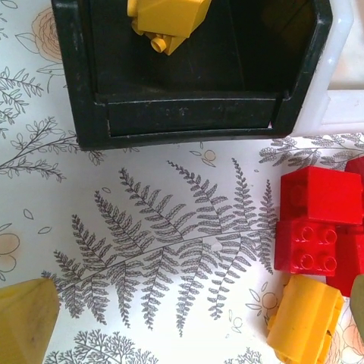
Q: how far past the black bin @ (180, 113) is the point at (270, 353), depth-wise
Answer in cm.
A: 2.8
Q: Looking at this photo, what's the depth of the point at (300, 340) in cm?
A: 15.3
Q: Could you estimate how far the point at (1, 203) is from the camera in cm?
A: 16.2
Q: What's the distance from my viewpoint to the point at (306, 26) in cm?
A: 13.9
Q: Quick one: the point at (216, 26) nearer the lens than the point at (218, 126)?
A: nope
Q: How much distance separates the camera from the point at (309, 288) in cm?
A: 16.2
